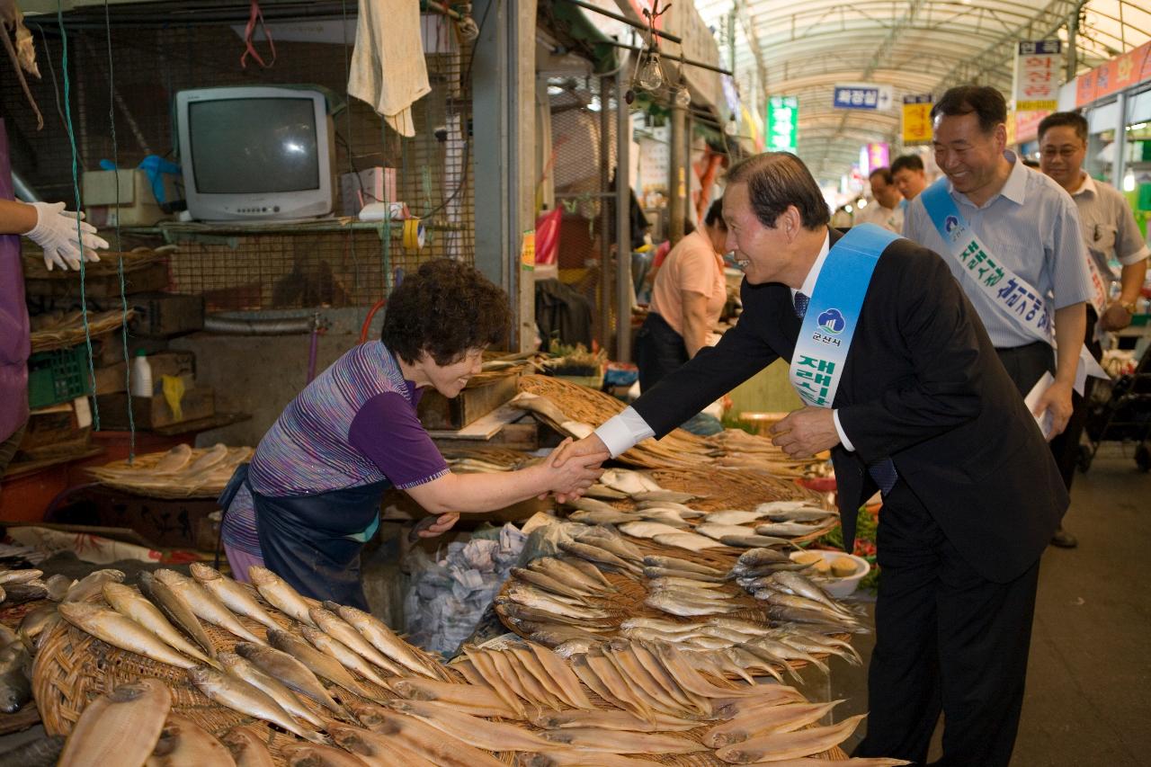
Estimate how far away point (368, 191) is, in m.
5.438
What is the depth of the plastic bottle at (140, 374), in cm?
556.6
